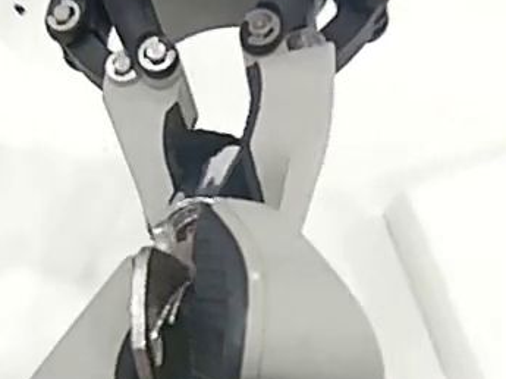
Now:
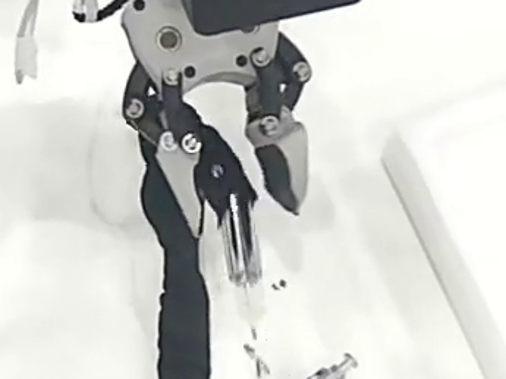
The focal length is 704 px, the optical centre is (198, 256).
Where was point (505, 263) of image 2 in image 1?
[504, 336]
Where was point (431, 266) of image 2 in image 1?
[427, 329]
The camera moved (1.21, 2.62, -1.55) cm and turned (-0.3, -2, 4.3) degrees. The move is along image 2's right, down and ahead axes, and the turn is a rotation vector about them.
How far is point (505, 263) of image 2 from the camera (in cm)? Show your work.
In image 1: (504, 336)
Lens distortion: too large to triangulate
Estimated depth: about 41.6 cm
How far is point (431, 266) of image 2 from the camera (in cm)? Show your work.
In image 1: (427, 329)
Lens distortion: small
Corrected for the turn = (427, 329) rotated by (0.3, 2, -4.3) degrees = (459, 308)
Parallax in y = 308 - 266 = 42 px
Pixels from centre = 308 - 256 = 52 px
Depth = (focal length * move down - pixels from centre * move ahead) / parallax = (704 * 2.62 - 52 * (-1.55)) / 42 = (1844.48 - (-80.6)) / 42 = 1925.08 / 42 = 45.8 cm
